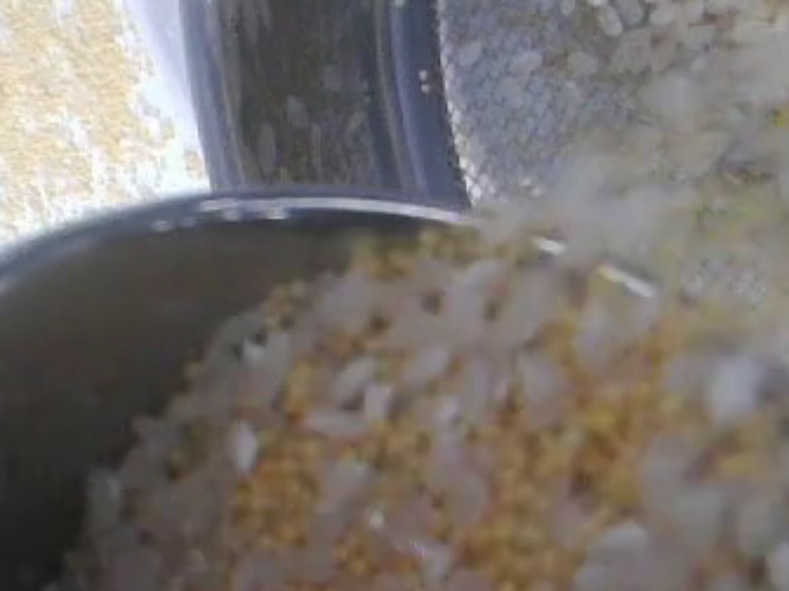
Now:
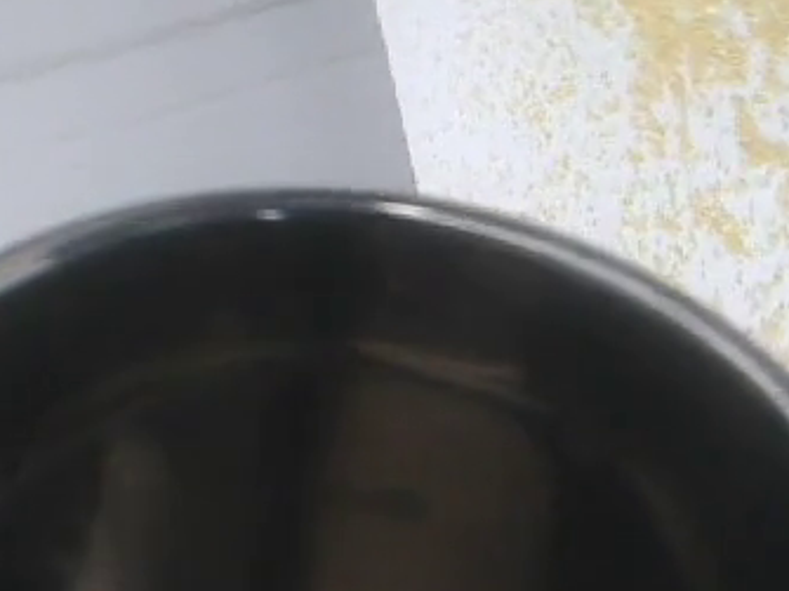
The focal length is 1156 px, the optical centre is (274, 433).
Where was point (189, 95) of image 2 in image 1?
out of view
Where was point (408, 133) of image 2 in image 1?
out of view
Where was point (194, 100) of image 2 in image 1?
out of view
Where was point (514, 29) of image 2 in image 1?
out of view
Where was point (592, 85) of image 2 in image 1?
out of view
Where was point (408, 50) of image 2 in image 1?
out of view
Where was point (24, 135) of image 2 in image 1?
out of view
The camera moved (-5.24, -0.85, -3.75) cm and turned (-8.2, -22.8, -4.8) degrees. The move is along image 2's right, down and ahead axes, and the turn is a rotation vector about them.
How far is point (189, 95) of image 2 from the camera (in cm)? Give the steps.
Same point in image 1: out of view, so can't triangulate
Estimated depth ≈ 94.0 cm
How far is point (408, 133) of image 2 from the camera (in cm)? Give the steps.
Same point in image 1: out of view, so can't triangulate
Estimated depth ≈ 56.0 cm
